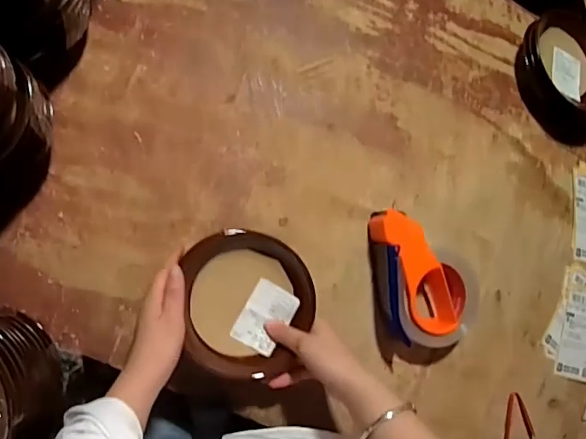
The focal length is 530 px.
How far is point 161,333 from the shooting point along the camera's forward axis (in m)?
0.443

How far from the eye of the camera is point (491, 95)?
673 mm

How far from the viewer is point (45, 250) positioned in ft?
1.805

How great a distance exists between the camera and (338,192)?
0.616m

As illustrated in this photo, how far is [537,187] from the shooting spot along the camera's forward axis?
2.200ft

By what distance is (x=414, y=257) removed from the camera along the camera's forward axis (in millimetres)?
564

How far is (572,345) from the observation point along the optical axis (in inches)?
25.93

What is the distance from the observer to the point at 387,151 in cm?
63.1

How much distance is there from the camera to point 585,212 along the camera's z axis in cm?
68.7
